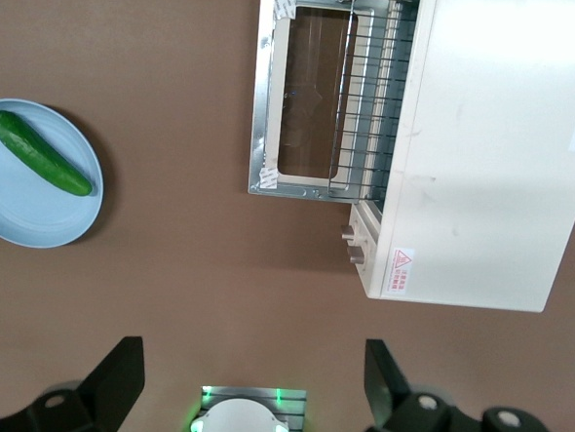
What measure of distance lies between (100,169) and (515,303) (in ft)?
1.93

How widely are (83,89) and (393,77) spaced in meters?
0.44

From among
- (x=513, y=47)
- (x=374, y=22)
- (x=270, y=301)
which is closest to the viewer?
(x=513, y=47)

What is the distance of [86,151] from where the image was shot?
0.56m

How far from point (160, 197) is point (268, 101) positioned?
0.755 ft

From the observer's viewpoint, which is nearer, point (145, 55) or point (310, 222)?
point (145, 55)

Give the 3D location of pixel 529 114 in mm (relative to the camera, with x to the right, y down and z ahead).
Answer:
(230, -96, 353)

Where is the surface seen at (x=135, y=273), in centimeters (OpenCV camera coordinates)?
(-25.6, 9.7, 63.3)

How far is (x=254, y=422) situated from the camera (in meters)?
0.69

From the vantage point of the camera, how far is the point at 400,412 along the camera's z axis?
9.3 cm

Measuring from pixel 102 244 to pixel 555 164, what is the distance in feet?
2.06

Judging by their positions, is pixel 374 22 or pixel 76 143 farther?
pixel 76 143

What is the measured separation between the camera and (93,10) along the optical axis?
50.3 cm

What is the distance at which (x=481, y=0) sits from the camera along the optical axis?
0.32m

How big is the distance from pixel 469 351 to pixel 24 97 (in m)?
0.85

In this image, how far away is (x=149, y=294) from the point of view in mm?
647

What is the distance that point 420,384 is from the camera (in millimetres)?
718

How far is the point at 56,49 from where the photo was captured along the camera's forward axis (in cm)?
51.8

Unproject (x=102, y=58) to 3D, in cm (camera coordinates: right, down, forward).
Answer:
(-26.2, -22.4, 52.3)

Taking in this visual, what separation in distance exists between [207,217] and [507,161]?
1.388ft

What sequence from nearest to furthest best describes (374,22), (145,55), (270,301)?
(374,22) → (145,55) → (270,301)

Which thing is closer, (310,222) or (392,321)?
(310,222)

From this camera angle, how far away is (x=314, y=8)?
20.14 inches
